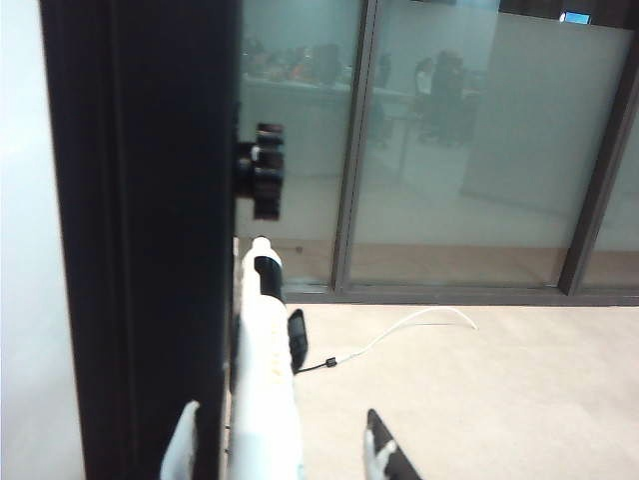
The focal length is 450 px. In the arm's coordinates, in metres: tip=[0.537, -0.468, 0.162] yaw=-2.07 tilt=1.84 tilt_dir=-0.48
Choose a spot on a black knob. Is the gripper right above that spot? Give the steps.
Black knob: pixel (261, 159)
Going straight down, the gripper lands at: (282, 415)
Error right in the image ≈ -0.011 m
Error up in the image ≈ 0.016 m
Image right, in the arm's axes = (cos(yaw), sin(yaw)) = (cos(-2.07), sin(-2.07)) = (-0.479, -0.878)
Image up, in the arm's axes = (-sin(yaw), cos(yaw)) = (0.878, -0.479)
Move = error right × image right + error up × image up = -0.011 × (-0.479, -0.878) + 0.016 × (0.878, -0.479) = (0.019, 0.002) m
Goal = tip + move = (0.537, -0.468) + (0.019, 0.002) = (0.556, -0.466) m
Length of the move = √(0.019² + 0.002²) = 0.019 m
Lined up (within 0.02 m)? 0.019 < 0.02, so yes
